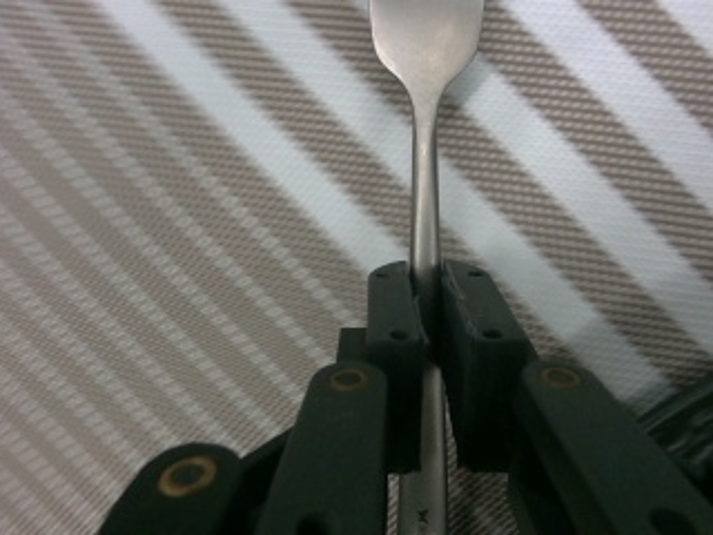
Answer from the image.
Prompt: What distance separates the spot at pixel (34, 244) from the camera? Answer in a sentence.
Response: The estimated depth of the spot at pixel (34, 244) from the camera is 14 centimeters.

Prompt: which one closer to camera, the spot at pixel (61, 295) or the silver fork near (424, 168)? Answer in a sentence.
Response: For the spot at pixel (61, 295) versus the silver fork near (424, 168), closer to the camera is the silver fork near (424, 168).

Prompt: How far is the spot at pixel (281, 226) from the silver fork near (424, 168)? Answer in a sentence.
Response: The straight-line distance between the spot at pixel (281, 226) and the silver fork near (424, 168) is 5 centimeters.

Prompt: Okay, the spot at pixel (575, 47) versus the spot at pixel (59, 382): which one's closer to the camera? Answer in a sentence.
Response: Checking the spot at pixel (575, 47) against the spot at pixel (59, 382), the one with less depth is the spot at pixel (575, 47).

Prompt: What's the depth to the spot at pixel (281, 226)? Answer in a sentence.
Response: The picture puts the spot at pixel (281, 226) at a depth of 13 centimeters.

